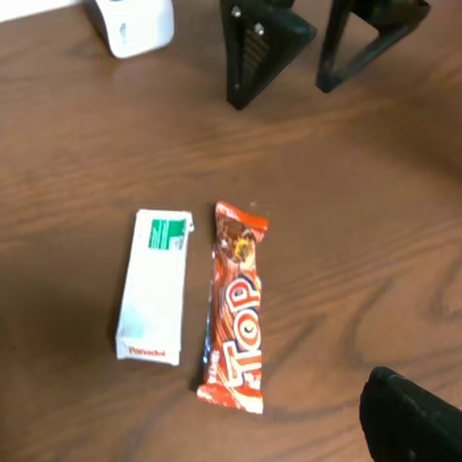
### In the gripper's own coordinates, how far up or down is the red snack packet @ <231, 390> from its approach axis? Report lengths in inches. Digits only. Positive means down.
7.1

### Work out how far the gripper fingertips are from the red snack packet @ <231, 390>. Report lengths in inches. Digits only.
10.0

